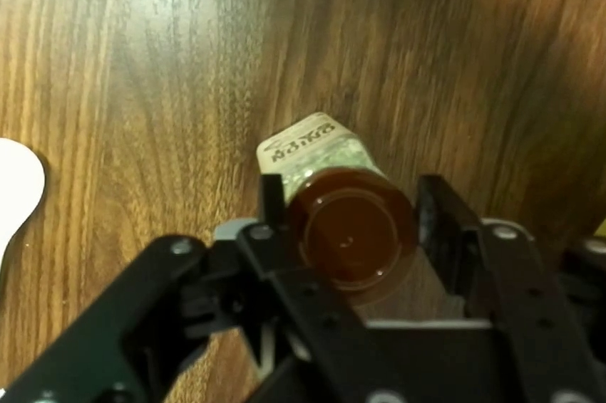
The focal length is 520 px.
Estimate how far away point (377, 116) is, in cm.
27.8
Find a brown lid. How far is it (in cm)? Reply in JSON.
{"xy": [350, 208], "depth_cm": 16.2}
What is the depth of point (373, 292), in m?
0.163
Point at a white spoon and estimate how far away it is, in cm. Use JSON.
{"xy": [4, 164], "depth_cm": 26.4}
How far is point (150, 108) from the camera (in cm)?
27.1
